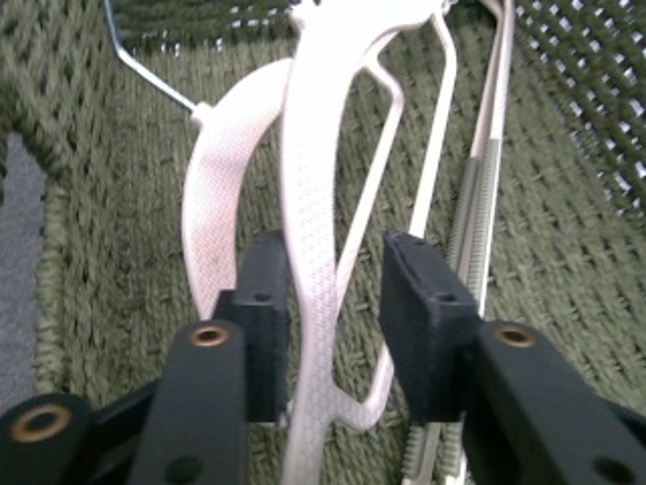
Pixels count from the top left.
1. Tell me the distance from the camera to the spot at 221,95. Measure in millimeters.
about 244 millimeters
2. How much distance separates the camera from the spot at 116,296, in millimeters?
about 179 millimeters
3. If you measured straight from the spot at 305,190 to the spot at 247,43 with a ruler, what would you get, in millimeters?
about 217 millimeters
